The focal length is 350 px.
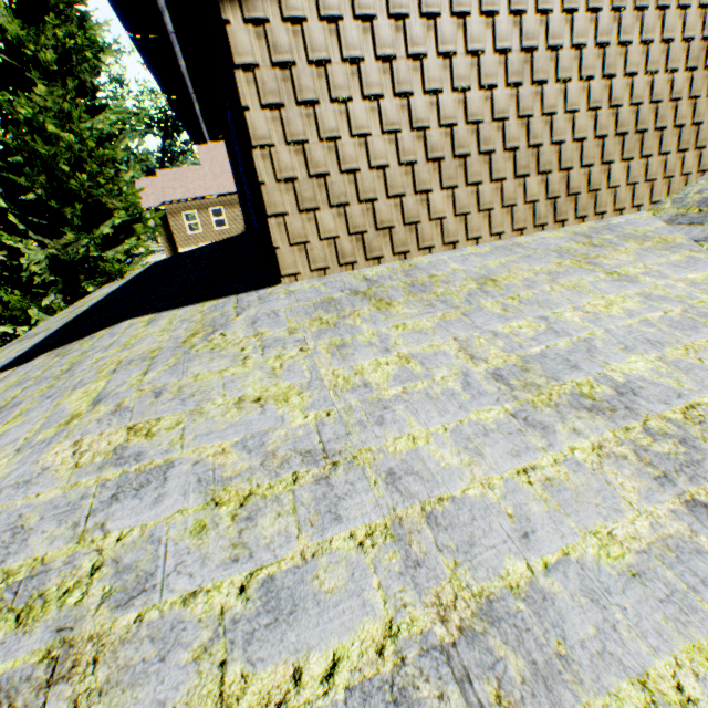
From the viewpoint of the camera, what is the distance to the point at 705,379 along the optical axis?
2.12m

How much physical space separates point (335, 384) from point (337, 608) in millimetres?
1271

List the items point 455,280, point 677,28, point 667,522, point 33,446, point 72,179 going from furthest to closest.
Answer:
point 72,179, point 677,28, point 455,280, point 33,446, point 667,522

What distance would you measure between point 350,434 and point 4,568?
161 centimetres

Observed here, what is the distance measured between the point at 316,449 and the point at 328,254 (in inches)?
95.0

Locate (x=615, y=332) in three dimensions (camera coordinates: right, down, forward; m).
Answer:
(1.91, -0.16, 2.58)

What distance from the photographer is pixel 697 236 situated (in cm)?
389

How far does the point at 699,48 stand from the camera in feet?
13.8

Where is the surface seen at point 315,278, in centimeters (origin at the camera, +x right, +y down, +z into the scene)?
(-41, -81, 379)

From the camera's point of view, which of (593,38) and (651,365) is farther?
(593,38)

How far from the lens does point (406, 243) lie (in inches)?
156

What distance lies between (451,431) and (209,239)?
3054cm

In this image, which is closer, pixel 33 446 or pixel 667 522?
pixel 667 522

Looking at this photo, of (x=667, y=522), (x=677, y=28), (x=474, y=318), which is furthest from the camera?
(x=677, y=28)

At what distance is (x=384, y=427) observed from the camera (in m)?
2.00

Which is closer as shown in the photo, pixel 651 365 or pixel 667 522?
pixel 667 522

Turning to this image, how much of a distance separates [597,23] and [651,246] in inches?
94.7

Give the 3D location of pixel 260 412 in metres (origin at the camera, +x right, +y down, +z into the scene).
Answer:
(-0.58, 0.36, 2.18)

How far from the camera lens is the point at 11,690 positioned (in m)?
1.18

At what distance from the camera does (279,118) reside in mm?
3178

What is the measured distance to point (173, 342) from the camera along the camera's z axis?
10.5 ft

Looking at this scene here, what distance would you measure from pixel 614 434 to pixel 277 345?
7.30 ft

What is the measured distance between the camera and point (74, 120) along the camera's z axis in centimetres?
1148
